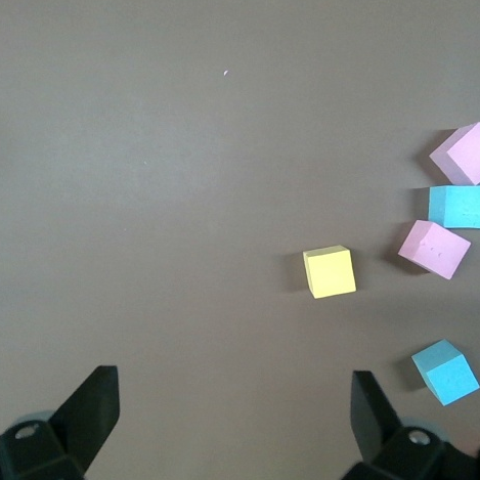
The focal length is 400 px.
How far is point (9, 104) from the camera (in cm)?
59.6
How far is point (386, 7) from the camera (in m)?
0.577
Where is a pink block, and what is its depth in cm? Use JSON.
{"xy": [469, 155], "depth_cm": 54.0}
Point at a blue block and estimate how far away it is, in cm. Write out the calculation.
Pixel: (455, 206)
Opposite edges: (458, 228), (460, 187)
Span in pixels = sqrt((460 - 458)^2 + (228 - 187)^2) = 41 px
Actual span: about 5.7 cm
Distance from the camera = focal length * actual span / span in pixels = 400 * 5.7 / 41 = 55.6 cm
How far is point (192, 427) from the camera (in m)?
0.645
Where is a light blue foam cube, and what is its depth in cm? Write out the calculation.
Pixel: (446, 374)
Opposite edges: (426, 382), (466, 361)
Span in pixels = sqrt((466 - 426)^2 + (382 - 361)^2) = 45 px
Actual span: about 6.4 cm
Distance from the camera = focal length * actual span / span in pixels = 400 * 6.4 / 45 = 56.9 cm
